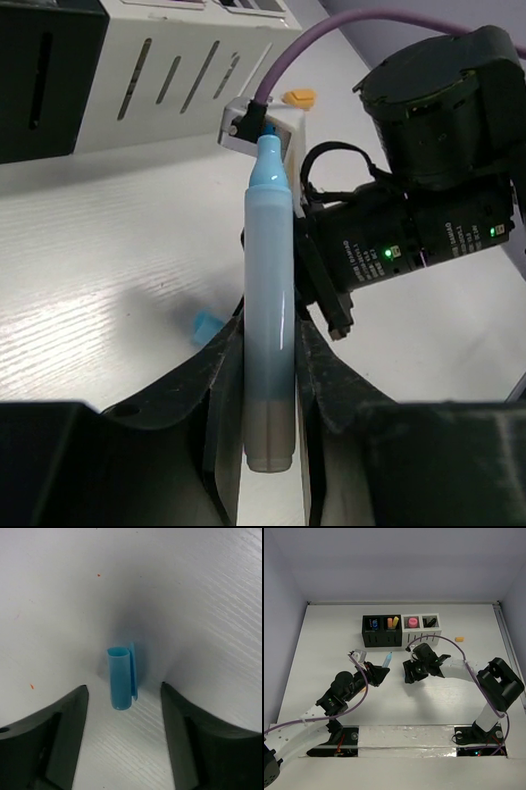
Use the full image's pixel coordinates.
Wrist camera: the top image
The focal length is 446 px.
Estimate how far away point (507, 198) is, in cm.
23.7
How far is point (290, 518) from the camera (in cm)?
6.0
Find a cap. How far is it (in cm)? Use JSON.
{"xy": [203, 327], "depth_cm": 33.6}
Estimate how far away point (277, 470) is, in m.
0.05
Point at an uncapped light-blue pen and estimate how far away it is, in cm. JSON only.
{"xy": [267, 295], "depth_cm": 12.2}
